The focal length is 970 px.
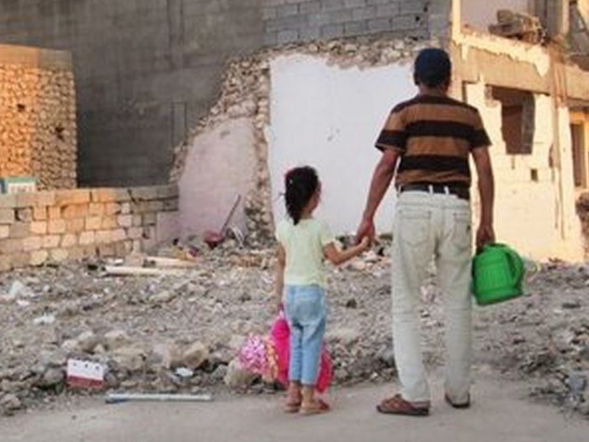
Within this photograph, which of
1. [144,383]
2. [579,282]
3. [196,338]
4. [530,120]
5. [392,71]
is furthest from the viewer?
[530,120]

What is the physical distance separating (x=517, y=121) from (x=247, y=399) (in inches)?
525

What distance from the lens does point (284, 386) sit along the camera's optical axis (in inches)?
219

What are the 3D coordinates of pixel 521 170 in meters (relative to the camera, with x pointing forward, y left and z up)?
(15.24, -3.57, 0.80)

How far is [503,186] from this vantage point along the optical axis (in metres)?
14.7

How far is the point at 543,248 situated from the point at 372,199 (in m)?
11.9

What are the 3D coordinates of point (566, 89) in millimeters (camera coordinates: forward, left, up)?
(16795, -4736, 2285)

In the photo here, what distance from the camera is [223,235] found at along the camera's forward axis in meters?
14.3

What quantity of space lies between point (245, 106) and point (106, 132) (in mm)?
3012

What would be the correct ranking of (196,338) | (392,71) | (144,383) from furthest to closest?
(392,71) > (196,338) > (144,383)

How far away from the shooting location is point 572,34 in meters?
18.5

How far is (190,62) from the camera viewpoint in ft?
49.5

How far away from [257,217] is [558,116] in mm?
5888

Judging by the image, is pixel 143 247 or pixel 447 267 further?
pixel 143 247

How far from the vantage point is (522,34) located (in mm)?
15707

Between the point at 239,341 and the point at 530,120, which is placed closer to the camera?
the point at 239,341

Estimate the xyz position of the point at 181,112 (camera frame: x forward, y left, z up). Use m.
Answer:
(15.20, 1.76, 1.69)

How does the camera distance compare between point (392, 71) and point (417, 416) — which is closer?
point (417, 416)

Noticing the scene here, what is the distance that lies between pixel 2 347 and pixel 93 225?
5756mm

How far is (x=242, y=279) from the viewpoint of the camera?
11013 millimetres

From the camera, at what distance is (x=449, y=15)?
12.7 metres

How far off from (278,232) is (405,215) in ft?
2.37

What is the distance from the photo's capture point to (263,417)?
5.07m
